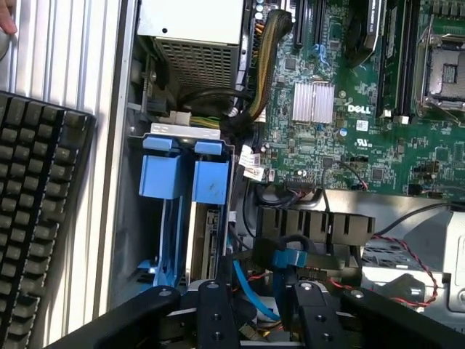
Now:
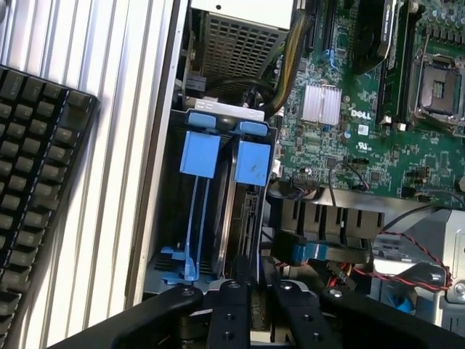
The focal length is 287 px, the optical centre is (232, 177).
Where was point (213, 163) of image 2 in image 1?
[171, 185]
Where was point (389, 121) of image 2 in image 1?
[388, 114]
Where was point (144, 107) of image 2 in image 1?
hidden
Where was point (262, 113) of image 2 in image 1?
[218, 131]
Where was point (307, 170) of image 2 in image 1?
[301, 172]
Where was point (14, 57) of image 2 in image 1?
[19, 84]
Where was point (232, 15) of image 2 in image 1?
[178, 37]
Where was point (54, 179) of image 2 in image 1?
[58, 195]
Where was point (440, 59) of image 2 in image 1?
[451, 39]
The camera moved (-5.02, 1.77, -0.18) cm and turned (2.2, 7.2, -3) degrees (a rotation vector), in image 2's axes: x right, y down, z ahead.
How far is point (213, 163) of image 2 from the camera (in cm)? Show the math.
Match in image 1: (171, 185)
Lens distortion: small
Without the rotation = (171, 185) rotated by (-2.2, -7.2, 3) degrees = (131, 192)
Disparity in x = 131 - 213 = -82 px
Pixels from centre = 131 - 232 = -101 px
Depth = (focal length * move right - pixels from centre * move ahead) / disparity = (287 * (-5.02) - (-101) * (-0.18)) / (-82) = (-1440.74 - 18.18) / (-82) = -1458.92 / (-82) = 17.8 cm
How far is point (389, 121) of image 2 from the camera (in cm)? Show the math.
Match in image 1: (388, 114)
Lens distortion: small
Without the rotation = (388, 114) rotated by (-2.2, -7.2, 3) degrees = (346, 136)
Disparity in x = 346 - 389 = -43 px
Pixels from centre = 346 - 232 = 114 px
Depth = (focal length * move right - pixels from centre * move ahead) / disparity = (287 * (-5.02) - 114 * (-0.18)) / (-43) = (-1440.74 - (-20.52)) / (-43) = -1420.22 / (-43) = 33.0 cm
